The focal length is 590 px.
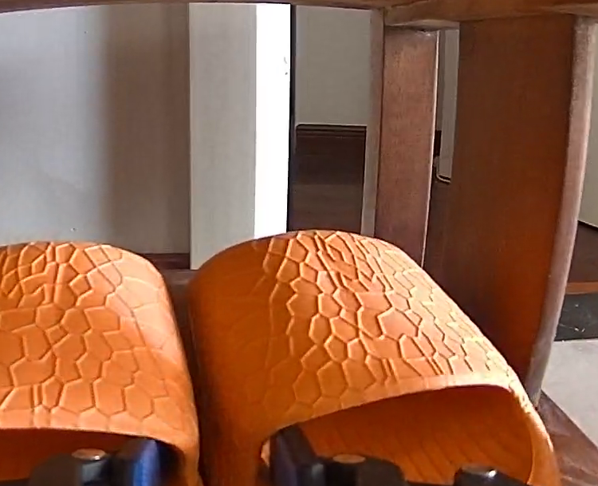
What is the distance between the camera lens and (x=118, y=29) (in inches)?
13.70

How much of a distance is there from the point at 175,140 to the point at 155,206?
4.7 cm

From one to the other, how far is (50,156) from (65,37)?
79 millimetres

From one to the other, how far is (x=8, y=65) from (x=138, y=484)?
33.4 cm

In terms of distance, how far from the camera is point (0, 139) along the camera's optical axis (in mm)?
352

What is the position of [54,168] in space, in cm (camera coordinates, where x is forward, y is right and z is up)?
(36.5, -15.8, 5.1)

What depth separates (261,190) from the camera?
1.290 feet

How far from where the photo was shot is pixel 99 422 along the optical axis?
0.10 meters

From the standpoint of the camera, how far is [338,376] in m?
0.12

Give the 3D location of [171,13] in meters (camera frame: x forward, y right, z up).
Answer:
(0.351, -0.076, 0.146)

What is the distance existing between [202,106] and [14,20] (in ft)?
0.45

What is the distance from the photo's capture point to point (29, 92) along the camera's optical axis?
34.8cm

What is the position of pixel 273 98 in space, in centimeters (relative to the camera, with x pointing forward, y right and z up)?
(37.5, -1.5, 9.3)

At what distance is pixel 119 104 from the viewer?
1.188 ft

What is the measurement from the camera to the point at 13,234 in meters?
0.37
